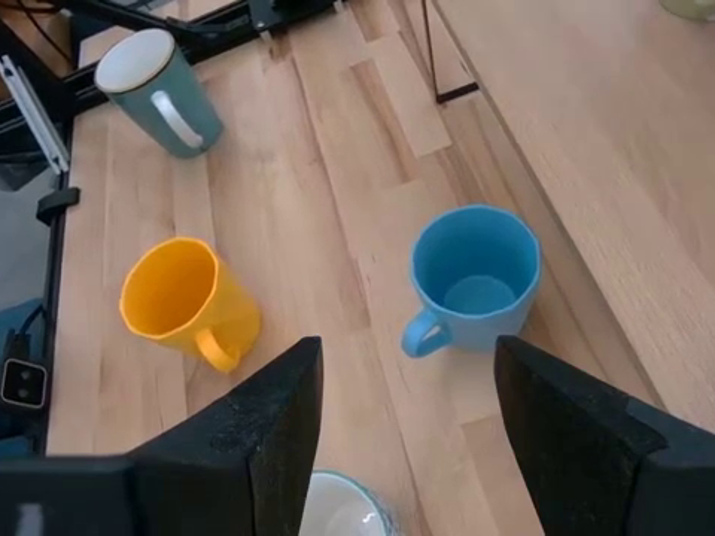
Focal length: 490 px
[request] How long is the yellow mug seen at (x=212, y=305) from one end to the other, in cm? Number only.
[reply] 12
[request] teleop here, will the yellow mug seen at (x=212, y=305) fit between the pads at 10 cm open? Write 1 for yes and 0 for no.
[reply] 1
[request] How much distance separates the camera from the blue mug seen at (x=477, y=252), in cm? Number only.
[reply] 39
